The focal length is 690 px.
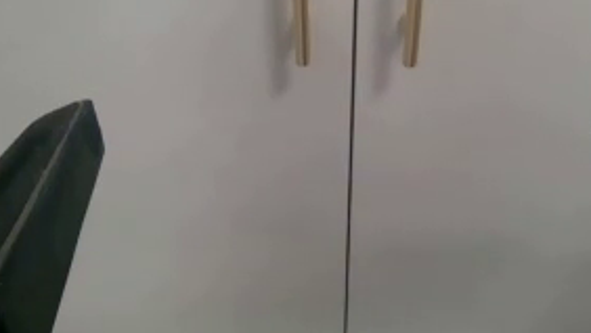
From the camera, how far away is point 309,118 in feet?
1.872

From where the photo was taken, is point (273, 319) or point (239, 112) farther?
point (273, 319)

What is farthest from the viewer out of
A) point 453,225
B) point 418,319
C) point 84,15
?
point 418,319

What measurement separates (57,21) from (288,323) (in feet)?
1.405

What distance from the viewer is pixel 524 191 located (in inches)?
24.51

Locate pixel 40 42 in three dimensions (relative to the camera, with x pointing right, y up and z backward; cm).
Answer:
(-19.8, 9.6, -52.6)

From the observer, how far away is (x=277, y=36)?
0.516 metres

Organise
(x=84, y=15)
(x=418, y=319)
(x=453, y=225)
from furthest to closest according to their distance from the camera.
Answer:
(x=418, y=319) > (x=453, y=225) > (x=84, y=15)

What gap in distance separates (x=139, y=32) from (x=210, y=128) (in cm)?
10.6

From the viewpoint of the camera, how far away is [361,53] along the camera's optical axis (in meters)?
0.524

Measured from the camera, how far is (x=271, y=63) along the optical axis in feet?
1.748

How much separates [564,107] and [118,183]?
397mm

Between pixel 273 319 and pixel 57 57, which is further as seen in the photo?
pixel 273 319

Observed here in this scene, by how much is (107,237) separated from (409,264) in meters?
0.307

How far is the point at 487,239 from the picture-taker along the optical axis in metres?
0.669

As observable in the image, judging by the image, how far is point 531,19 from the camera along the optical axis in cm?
50.0

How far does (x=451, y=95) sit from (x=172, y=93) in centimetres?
22.7

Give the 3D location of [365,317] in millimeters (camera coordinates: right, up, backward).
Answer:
(78, -169, -768)

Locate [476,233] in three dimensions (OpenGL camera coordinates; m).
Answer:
(0.176, -0.065, -0.665)

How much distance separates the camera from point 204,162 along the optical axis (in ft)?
1.995

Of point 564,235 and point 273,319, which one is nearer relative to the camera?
point 564,235

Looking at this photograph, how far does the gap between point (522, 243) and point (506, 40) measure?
0.245m

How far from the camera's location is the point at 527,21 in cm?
50.0
